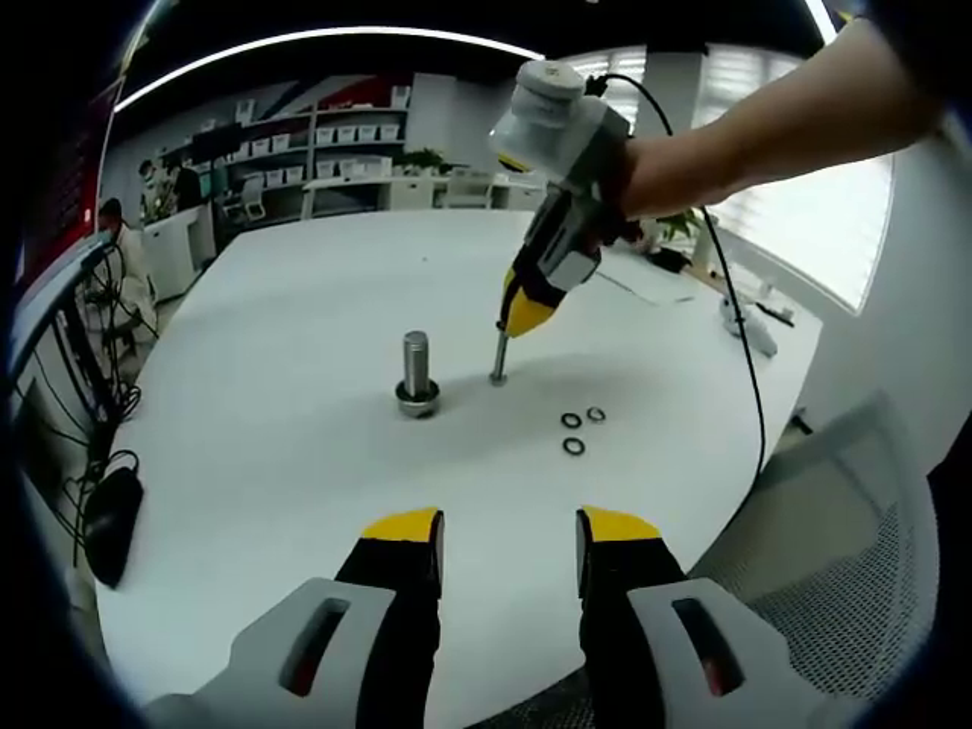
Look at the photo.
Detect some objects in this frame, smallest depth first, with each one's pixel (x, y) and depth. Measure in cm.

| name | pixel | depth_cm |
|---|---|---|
| large metal bolt | [416, 394] | 24.5 |
| black rubber ring | [573, 445] | 25.2 |
| white storage box | [324, 135] | 325.7 |
| white storage box | [295, 173] | 336.0 |
| white storage box | [345, 134] | 339.0 |
| white storage box | [366, 132] | 349.9 |
| white storage box | [324, 169] | 355.7 |
| white storage box | [388, 132] | 361.5 |

